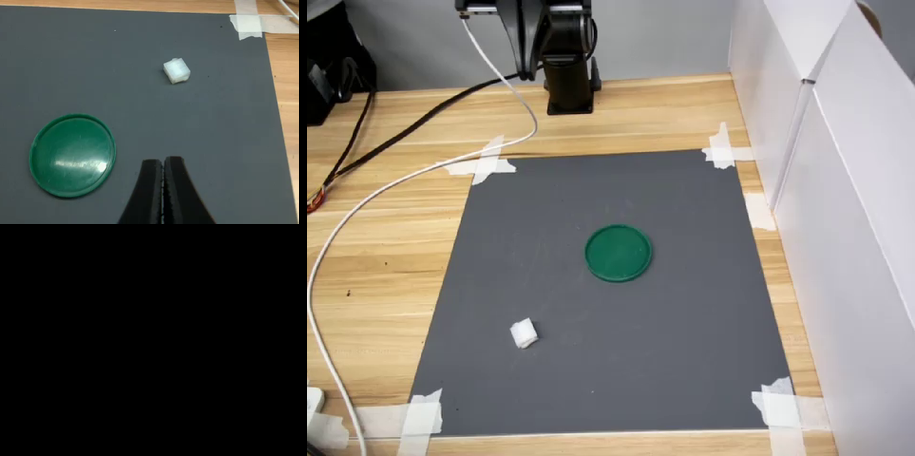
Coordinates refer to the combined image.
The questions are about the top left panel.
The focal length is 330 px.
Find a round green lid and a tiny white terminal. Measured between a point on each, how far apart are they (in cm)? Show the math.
Round green lid: pixel (73, 154), depth ≈ 33.9 cm
Tiny white terminal: pixel (177, 70), depth ≈ 38.3 cm
Difference in the image plane ≈ 14.1 cm
Depth difference = 38.3 − 33.9 = 4.4 cm
Distance = √(difference in the image plane² + depth difference²) = √(14.1² + 4.4²) = 14.8 cm
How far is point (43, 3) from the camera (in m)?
0.45
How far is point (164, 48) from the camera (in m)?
0.41
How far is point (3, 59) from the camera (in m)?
0.40
